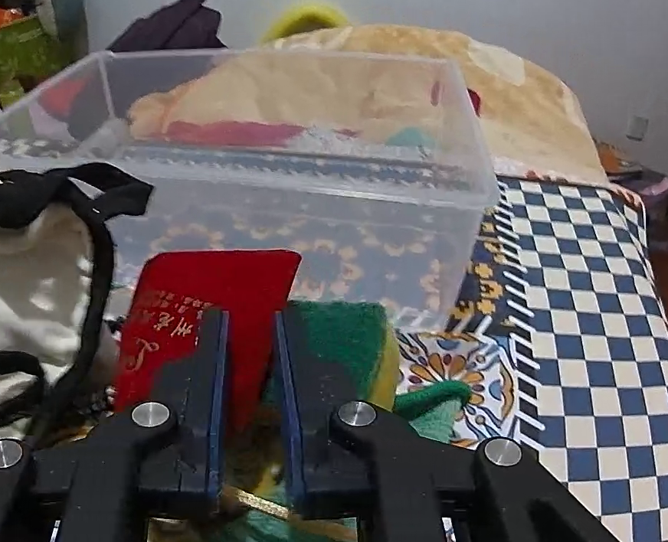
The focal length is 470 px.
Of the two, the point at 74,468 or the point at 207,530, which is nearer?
the point at 74,468

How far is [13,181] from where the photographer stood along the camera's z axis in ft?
0.423

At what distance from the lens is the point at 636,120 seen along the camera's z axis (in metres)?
1.494

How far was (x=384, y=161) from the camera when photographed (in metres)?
0.317

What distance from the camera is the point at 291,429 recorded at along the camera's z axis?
0.078 m

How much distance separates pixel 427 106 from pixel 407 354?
0.168 m

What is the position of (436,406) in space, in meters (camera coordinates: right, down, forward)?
(0.035, 0.046, 0.153)

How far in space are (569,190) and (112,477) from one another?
31.9 cm

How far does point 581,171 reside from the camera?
0.622 m

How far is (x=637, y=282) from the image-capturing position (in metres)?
0.231

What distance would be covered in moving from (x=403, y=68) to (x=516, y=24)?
1.414 meters

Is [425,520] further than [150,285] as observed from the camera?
No

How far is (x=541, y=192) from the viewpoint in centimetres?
29.5

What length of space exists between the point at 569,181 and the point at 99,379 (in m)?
0.310

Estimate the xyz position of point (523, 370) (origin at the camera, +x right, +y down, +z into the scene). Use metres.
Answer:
(0.084, 0.045, 0.194)

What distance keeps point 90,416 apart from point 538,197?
0.921 ft

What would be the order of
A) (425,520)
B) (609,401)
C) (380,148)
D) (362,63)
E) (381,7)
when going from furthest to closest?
1. (381,7)
2. (380,148)
3. (362,63)
4. (609,401)
5. (425,520)

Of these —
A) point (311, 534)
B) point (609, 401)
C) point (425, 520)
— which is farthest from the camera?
point (609, 401)

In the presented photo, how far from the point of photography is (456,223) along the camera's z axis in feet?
0.539

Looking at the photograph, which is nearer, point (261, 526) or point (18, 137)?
point (261, 526)

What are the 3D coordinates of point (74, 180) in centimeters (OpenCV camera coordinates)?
(-8.6, -2.9, 13.9)

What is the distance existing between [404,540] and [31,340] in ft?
0.454

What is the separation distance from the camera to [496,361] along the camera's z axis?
19.9cm
